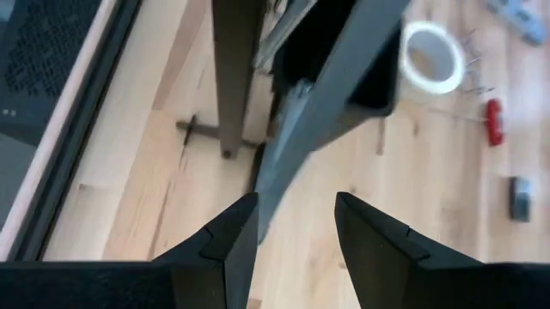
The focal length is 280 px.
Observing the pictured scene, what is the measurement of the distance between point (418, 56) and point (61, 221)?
1.724 ft

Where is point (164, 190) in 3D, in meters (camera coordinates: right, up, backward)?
(-0.127, -0.037, -0.312)

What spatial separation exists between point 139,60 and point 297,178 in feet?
0.800

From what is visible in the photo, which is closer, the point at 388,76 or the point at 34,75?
the point at 388,76

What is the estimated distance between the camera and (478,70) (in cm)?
46.3

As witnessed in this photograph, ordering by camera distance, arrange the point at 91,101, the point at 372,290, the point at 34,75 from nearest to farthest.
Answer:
the point at 372,290 < the point at 91,101 < the point at 34,75

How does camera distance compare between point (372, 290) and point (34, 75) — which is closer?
point (372, 290)

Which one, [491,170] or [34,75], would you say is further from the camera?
[34,75]

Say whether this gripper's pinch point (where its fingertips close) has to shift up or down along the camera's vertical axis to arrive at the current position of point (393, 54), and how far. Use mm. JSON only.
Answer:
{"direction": "up", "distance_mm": 88}

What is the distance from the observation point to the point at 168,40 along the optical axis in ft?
1.160

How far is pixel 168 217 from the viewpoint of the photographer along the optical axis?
30.6cm

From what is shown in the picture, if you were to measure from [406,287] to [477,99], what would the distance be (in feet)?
1.645

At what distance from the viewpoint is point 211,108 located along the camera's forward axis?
345 millimetres

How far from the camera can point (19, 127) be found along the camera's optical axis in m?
0.509

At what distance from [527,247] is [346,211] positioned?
1.558 feet

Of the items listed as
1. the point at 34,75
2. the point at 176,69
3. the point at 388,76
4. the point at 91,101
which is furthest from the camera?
the point at 34,75

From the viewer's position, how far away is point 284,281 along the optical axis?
0.319m

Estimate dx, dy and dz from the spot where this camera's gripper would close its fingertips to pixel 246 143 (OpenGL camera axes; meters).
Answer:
(-0.049, 0.036, -0.236)

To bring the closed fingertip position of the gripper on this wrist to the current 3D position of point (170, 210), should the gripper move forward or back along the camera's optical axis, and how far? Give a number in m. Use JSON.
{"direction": "forward", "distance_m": 0.199}

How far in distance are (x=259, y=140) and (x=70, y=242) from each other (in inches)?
9.00

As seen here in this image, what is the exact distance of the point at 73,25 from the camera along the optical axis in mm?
566

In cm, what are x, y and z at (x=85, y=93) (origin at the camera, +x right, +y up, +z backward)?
(-21.1, 7.1, -30.4)

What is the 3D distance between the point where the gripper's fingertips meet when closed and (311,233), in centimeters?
24.3

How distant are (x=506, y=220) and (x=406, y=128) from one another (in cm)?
20.3

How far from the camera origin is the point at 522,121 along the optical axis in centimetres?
46.0

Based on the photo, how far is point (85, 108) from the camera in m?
0.301

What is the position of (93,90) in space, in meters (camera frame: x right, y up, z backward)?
(-0.205, 0.074, -0.307)
